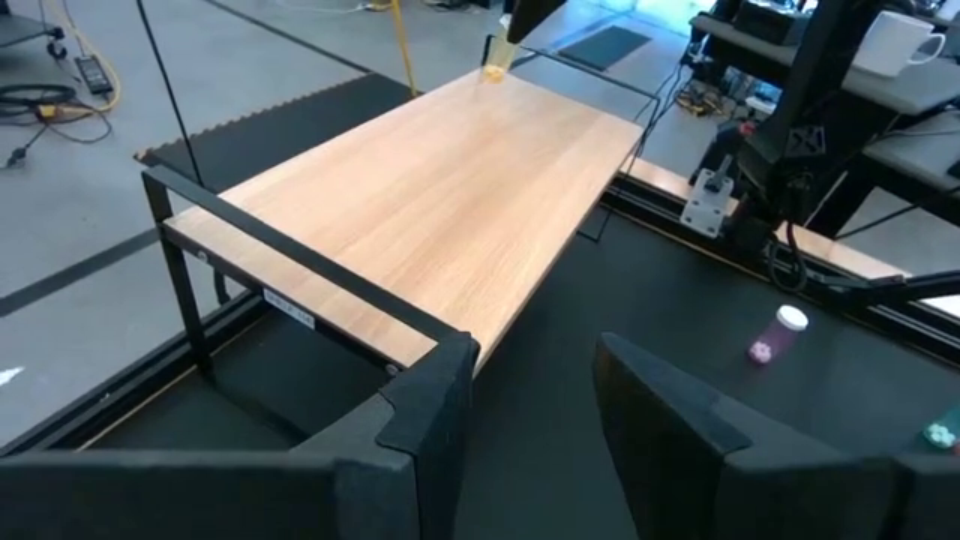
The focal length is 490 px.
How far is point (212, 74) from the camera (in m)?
2.568
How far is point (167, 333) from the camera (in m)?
1.374
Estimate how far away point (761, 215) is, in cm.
59.2
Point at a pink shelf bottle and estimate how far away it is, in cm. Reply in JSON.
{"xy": [788, 323], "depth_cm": 46.1}
